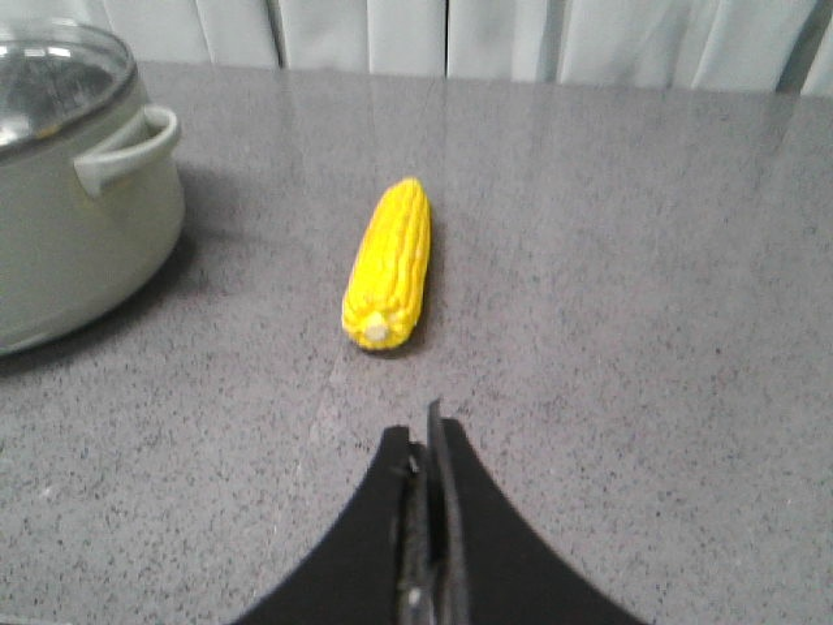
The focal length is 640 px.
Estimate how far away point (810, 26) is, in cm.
64.0
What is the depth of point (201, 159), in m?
0.600
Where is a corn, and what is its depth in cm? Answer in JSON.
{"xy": [383, 296], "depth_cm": 37.9}
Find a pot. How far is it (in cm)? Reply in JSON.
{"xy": [91, 192], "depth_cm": 36.6}
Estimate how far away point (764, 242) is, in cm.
48.8
